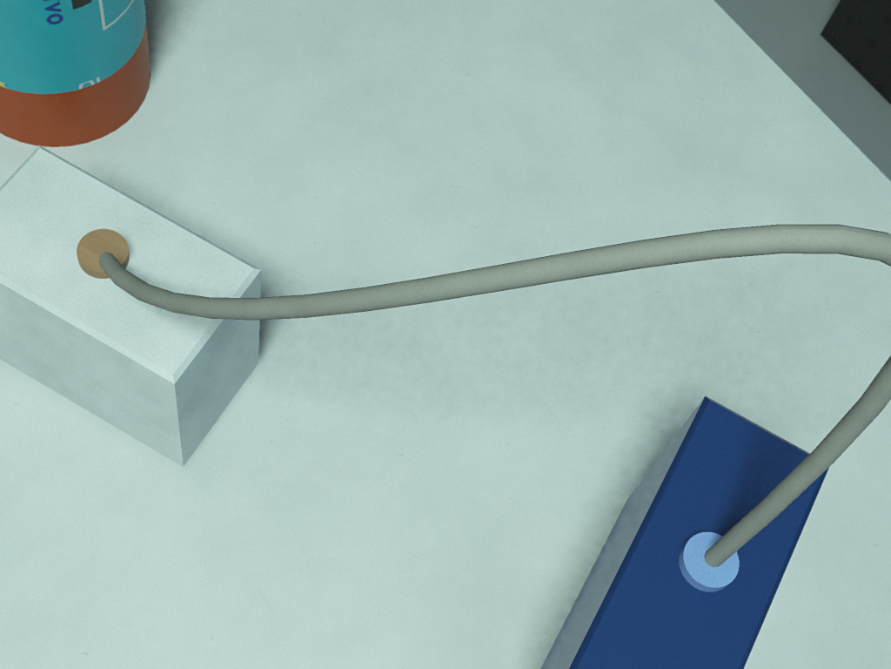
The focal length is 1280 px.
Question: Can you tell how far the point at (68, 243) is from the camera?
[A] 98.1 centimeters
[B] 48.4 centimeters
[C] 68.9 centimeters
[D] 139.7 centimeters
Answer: B

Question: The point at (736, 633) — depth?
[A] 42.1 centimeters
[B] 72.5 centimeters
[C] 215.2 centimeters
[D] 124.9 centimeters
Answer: A

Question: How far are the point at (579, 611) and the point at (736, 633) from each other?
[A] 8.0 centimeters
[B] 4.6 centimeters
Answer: A

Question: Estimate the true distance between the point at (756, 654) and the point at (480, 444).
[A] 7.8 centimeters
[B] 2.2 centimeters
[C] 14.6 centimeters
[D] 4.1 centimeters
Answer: C

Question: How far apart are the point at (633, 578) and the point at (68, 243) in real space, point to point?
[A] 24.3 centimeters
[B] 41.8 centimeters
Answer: A

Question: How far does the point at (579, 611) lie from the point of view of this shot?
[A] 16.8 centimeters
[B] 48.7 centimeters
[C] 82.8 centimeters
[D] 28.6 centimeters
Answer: B

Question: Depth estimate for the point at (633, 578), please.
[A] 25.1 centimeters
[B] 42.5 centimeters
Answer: B

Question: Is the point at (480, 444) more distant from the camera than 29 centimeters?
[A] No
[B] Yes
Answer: B

